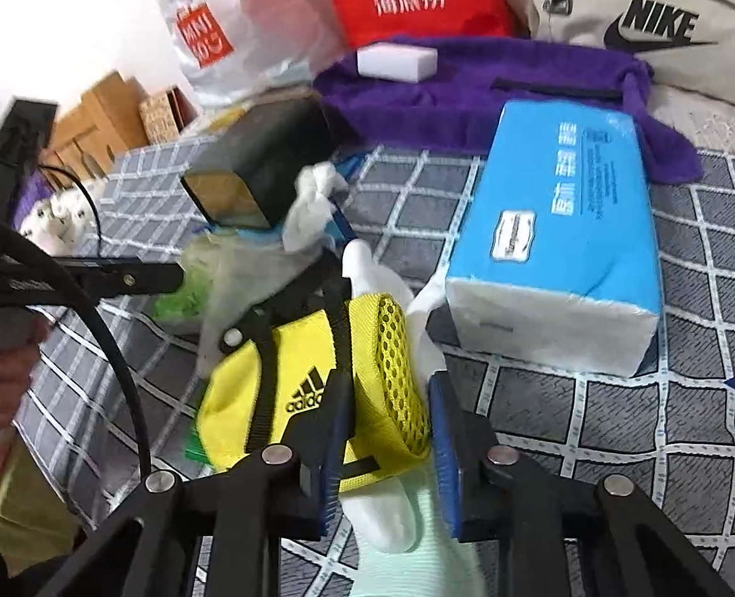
The camera depth at the spot at (x=286, y=311) is 217 mm.
The direct distance between the blue tissue pack at (x=562, y=228) and the spot at (x=685, y=190) works out to 163 mm.
The distance separating the spot at (x=406, y=52) and the spot at (x=517, y=264) is roughly 353 mm.
The picture puts the spot at (x=406, y=52) at a depth of 370 mm.
Comparing the blue tissue pack at (x=562, y=228) and the spot at (x=196, y=519), the more distant object is the blue tissue pack at (x=562, y=228).
